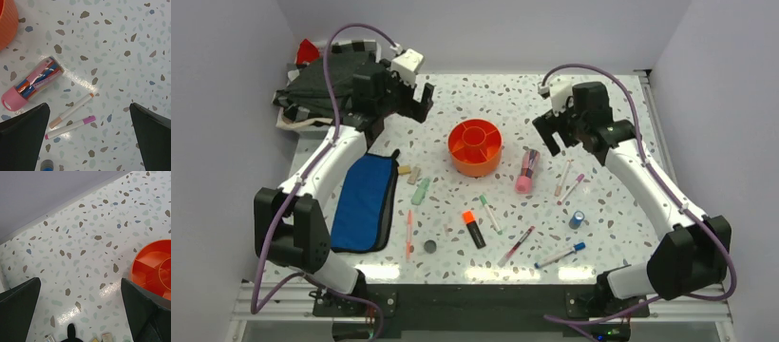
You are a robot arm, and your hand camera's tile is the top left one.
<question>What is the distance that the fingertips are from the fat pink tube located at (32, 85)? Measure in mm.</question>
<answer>160 mm</answer>
